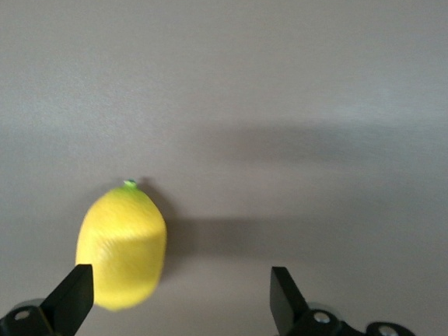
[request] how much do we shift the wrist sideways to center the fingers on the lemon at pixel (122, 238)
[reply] Left 0.04 m
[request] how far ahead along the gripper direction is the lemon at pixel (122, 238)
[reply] 0.04 m
